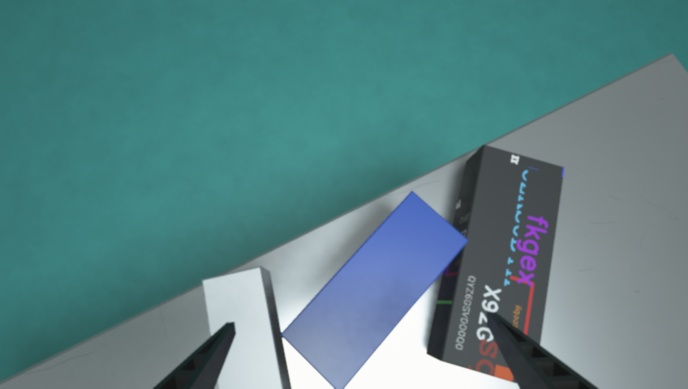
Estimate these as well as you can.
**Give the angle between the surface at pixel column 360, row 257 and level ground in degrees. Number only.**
0

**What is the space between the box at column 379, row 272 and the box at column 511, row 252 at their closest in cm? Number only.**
0.4

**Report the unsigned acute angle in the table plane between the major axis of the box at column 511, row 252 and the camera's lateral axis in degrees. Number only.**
74

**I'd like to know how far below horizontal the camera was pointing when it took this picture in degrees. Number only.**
75

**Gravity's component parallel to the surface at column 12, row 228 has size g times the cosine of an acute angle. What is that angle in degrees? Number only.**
90

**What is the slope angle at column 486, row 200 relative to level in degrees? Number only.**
0

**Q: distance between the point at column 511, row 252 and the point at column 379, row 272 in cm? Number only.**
8.1

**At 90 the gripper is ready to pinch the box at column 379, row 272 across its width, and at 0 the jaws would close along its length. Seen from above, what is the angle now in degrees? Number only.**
45

